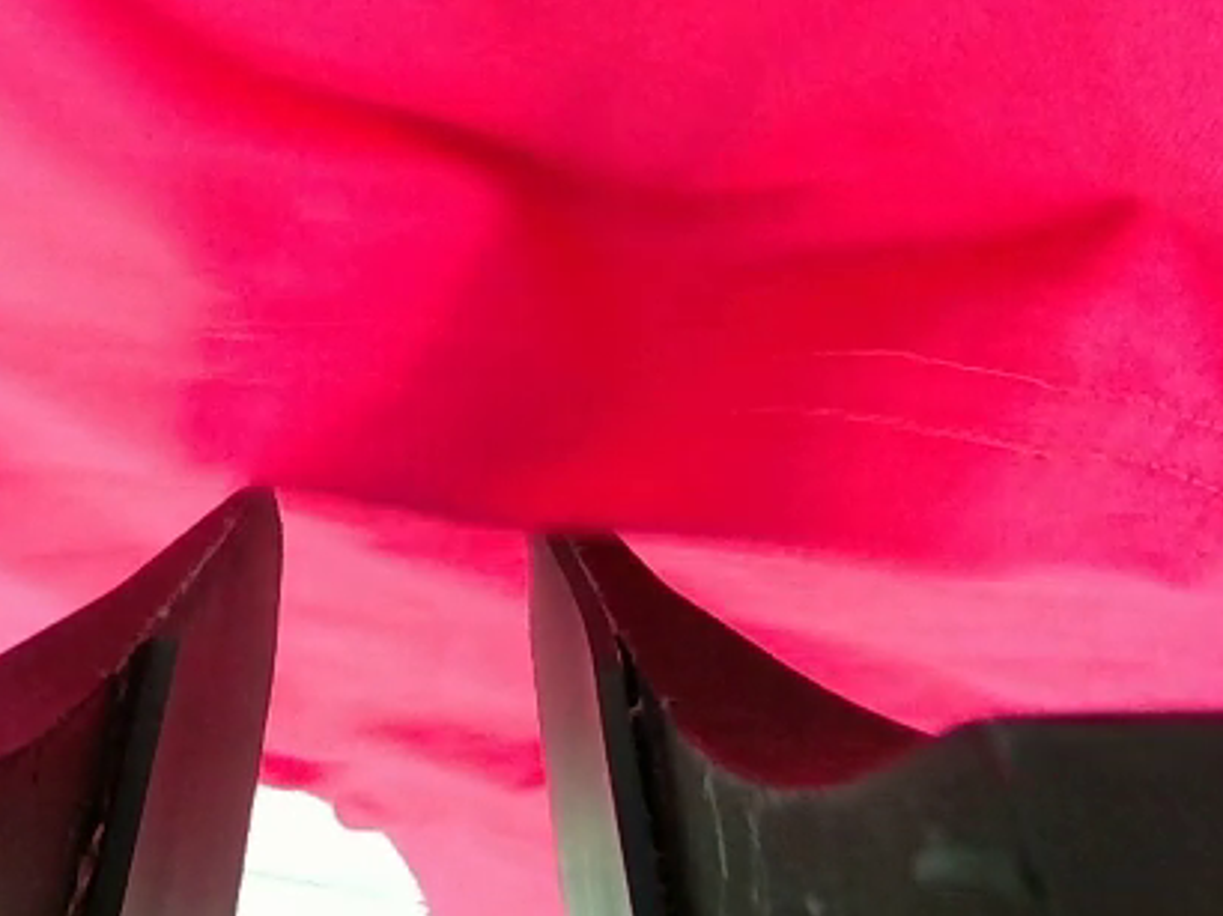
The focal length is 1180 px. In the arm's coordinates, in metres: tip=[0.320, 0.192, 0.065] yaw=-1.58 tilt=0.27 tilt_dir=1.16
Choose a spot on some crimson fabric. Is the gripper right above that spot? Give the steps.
Crimson fabric: at (768, 96)
Spot straight below the gripper: (453, 362)
Gap right in the picture ≈ 0.036 m
Gap up in the picture ≈ 0.049 m
Picture right, in the arm's axes = (cos(yaw), sin(yaw)) = (cos(-1.58), sin(-1.58)) = (-0.009, -1.000)
Picture up, in the arm's axes = (-sin(yaw), cos(yaw)) = (1.000, -0.009)
Move = gap right · picture right + gap up · picture up = 0.036 · (-0.009, -1.000) + 0.049 · (1.000, -0.009) = (0.049, -0.036) m
Goal = tip + move = (0.320, 0.192) + (0.049, -0.036) = (0.369, 0.156) m
Length of the move = √(0.049² + (-0.036)²) = 0.061 m
Lined up (within 0.02 m)? 0.061 ≥ 0.02, so no
